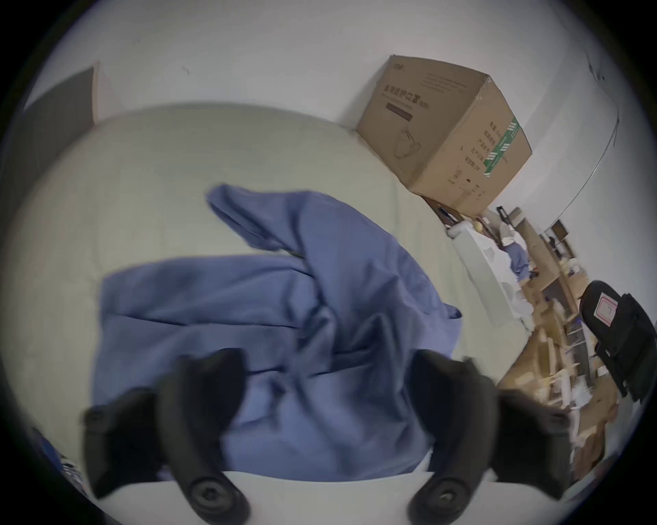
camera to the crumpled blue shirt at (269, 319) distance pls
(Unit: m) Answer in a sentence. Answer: Measured from the camera, the crumpled blue shirt at (269, 319) is 0.192 m away.
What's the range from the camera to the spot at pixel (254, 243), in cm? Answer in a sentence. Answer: The z-distance from the camera to the spot at pixel (254, 243) is 24.1 cm.
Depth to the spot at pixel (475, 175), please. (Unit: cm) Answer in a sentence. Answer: Relative to the camera, the spot at pixel (475, 175) sits at a depth of 55.8 cm.
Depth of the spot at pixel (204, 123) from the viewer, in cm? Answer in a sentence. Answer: Looking through the camera, the spot at pixel (204, 123) is about 41.8 cm away.
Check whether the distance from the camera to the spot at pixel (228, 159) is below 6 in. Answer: No.
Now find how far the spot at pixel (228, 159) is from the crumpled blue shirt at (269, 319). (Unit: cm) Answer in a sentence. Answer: Measured in 3D, the distance from the crumpled blue shirt at (269, 319) to the spot at pixel (228, 159) is 34.8 cm.
